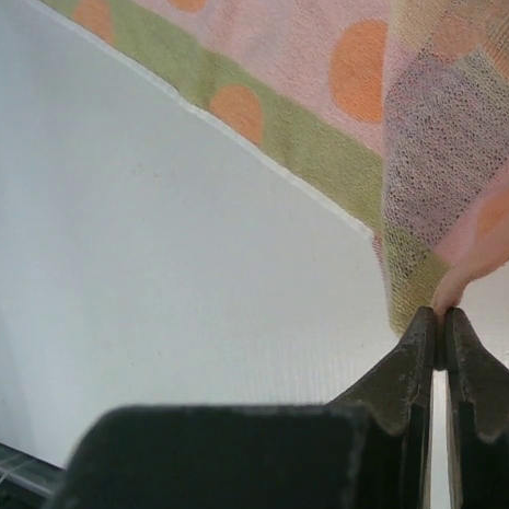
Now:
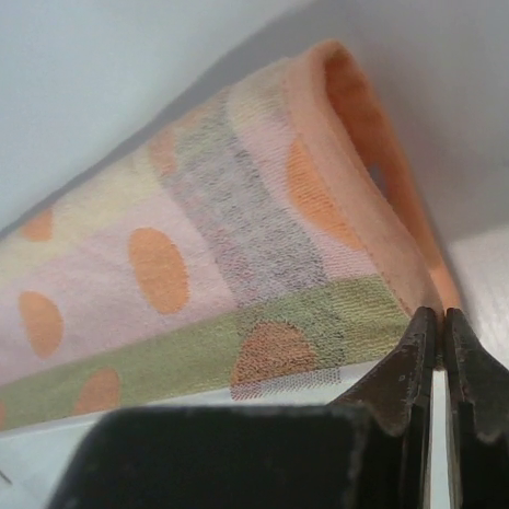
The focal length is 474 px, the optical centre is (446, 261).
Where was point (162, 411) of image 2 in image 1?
on the gripper
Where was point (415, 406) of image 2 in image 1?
on the gripper
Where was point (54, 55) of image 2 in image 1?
out of view
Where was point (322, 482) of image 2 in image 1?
on the gripper
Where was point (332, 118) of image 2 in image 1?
out of view
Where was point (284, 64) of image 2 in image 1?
out of view
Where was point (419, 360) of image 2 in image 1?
on the gripper
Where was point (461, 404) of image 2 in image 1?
on the gripper
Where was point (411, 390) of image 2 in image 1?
on the gripper
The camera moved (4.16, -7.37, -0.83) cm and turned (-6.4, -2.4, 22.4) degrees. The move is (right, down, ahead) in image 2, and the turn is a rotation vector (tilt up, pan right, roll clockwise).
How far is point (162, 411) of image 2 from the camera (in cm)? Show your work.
Same point in image 1: it moves with the camera, so can't triangulate
Depth by eye ≈ 3.4 cm
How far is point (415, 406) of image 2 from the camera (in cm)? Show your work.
Same point in image 1: it moves with the camera, so can't triangulate
Depth by eye ≈ 7.6 cm
